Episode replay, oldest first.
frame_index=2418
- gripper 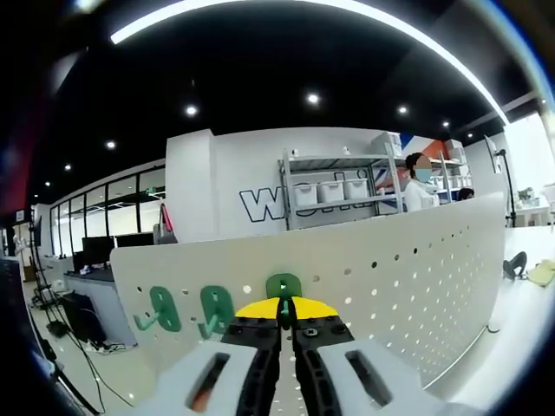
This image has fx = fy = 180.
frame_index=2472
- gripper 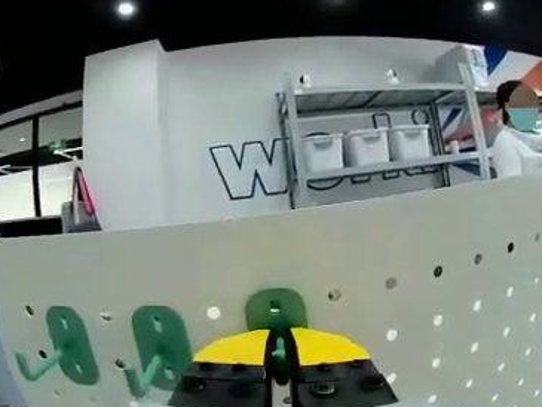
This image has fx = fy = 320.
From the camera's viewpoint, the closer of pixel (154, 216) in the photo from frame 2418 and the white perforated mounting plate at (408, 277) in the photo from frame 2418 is the white perforated mounting plate at (408, 277) in the photo from frame 2418.
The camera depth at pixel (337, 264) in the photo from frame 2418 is 5.2 inches.
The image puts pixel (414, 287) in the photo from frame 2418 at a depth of 5.4 inches.
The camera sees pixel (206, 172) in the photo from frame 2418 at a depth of 88.4 inches.
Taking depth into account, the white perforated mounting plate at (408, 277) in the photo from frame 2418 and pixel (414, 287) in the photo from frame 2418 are 0.7 inches apart.
